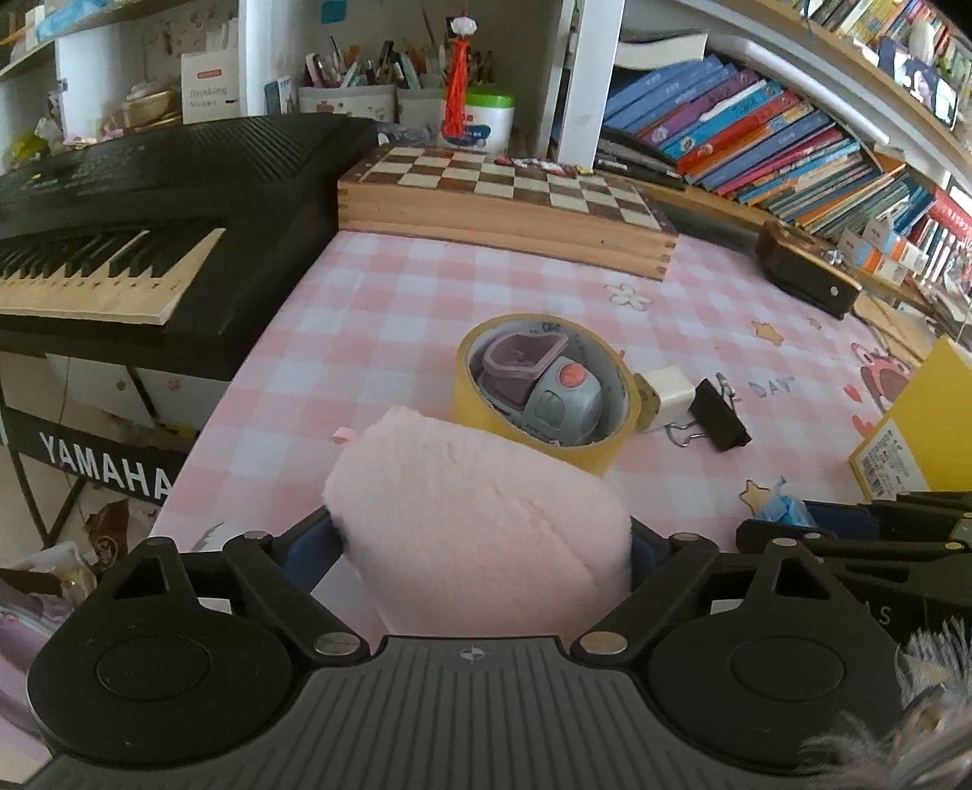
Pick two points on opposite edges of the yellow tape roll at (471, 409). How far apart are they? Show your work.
Physical span ≈ 8.2 cm
Edge pixels: (457, 350), (637, 418)
Span in pixels = √((637 − 457)² + (418 − 350)²) = 192 px
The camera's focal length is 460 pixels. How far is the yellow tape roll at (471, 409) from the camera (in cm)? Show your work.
Depth = focal length × physical span / span in pixels = 460 × 8.2 / 192 = 19.6 cm
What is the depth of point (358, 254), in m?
0.33
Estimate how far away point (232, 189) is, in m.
0.33
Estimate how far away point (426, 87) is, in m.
0.52
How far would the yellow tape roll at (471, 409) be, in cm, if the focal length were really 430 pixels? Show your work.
Depth = focal length × physical span / span in pixels = 430 × 8.2 / 192 = 18.4 cm
